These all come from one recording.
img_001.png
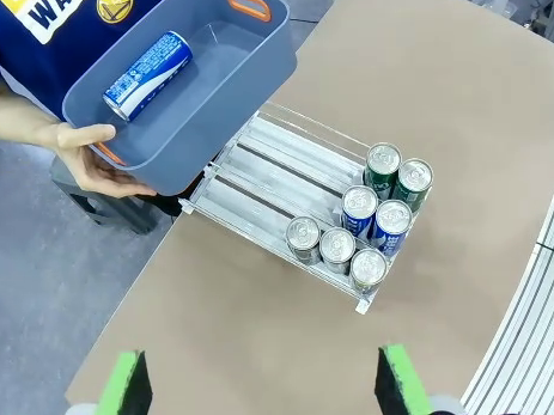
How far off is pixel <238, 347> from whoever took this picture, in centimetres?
69.6
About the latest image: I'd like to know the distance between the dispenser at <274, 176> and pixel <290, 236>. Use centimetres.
19.3
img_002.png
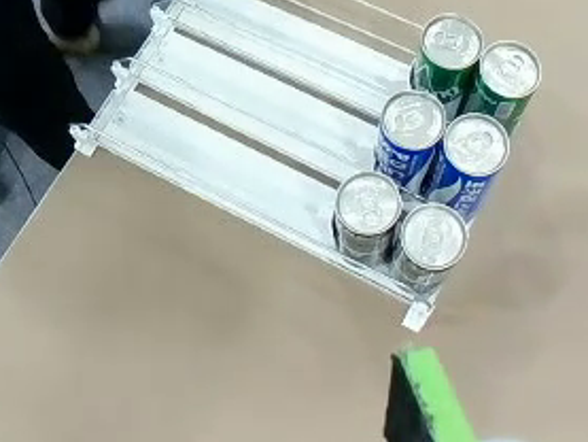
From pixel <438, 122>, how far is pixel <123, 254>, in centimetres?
32.0
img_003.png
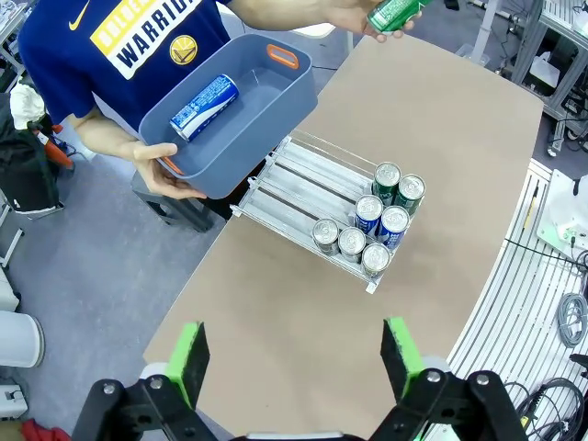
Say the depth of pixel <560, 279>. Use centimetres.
72.1
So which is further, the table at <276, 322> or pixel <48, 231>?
pixel <48, 231>
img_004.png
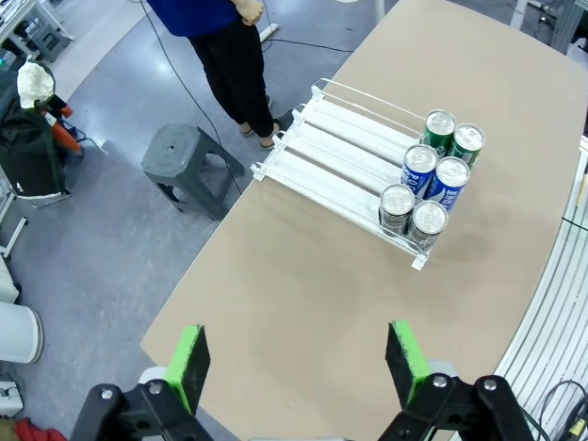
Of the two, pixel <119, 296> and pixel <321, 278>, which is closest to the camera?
pixel <321, 278>
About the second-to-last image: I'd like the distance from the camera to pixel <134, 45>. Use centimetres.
49.8
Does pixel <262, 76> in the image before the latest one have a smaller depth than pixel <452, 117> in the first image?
yes
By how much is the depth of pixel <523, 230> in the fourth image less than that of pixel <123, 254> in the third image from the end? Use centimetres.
16.8
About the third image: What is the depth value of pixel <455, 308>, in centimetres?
64.7
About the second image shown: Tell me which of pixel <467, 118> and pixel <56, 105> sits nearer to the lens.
pixel <467, 118>
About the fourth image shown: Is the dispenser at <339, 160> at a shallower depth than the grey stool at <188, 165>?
yes
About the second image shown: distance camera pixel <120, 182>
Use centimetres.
73.4
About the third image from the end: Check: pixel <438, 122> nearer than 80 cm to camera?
yes
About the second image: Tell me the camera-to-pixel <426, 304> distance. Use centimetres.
66.6
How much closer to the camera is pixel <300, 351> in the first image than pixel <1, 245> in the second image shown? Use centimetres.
95.4
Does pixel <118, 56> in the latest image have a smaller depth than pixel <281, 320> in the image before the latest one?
no
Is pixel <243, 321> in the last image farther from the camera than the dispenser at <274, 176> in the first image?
no
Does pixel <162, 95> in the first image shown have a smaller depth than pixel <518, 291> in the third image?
yes
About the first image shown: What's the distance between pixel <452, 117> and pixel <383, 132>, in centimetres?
14.5
